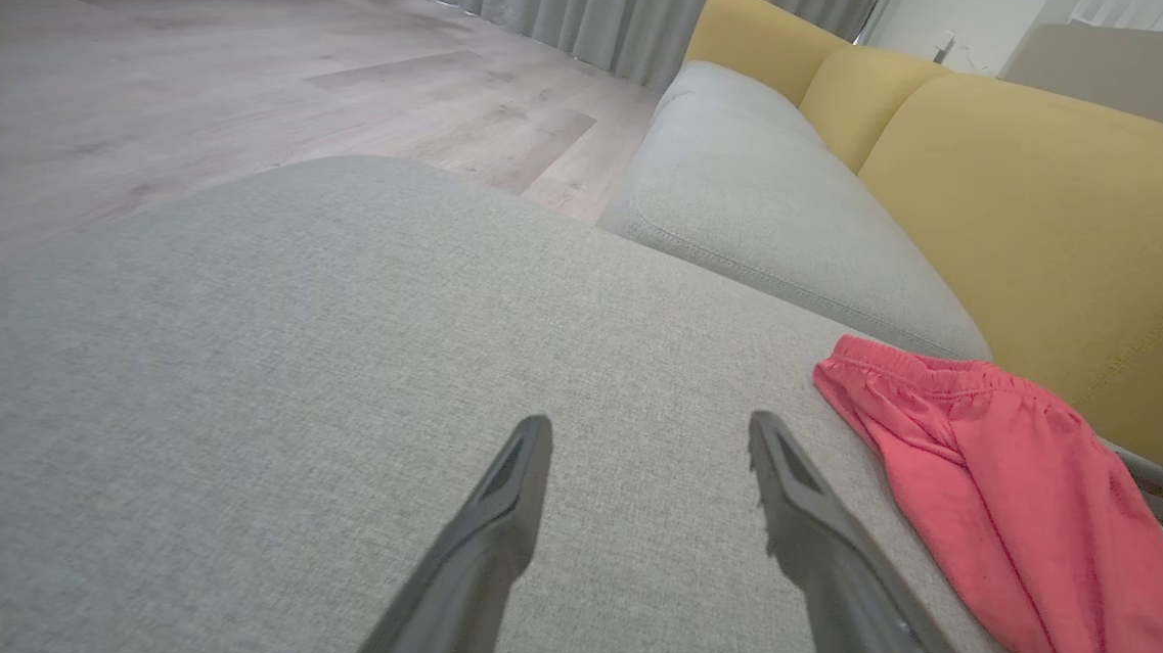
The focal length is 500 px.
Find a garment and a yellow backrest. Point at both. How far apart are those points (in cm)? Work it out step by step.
Garment: at (1017, 495), depth: about 22.3 cm
Yellow backrest: at (1103, 227), depth: about 62.9 cm
Offset in the image plane: about 50.1 cm
Depth offset = 62.9 - 22.3 = 40.6 cm
Straight-line distance = sqrt(offset in the image plane^2 + depth offset^2) = sqrt(50.1^2 + 40.6^2) = 64.5 cm
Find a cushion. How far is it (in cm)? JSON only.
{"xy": [740, 198], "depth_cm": 67.1}
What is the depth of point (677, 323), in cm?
32.5
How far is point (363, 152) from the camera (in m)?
1.186
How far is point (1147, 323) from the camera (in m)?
0.549
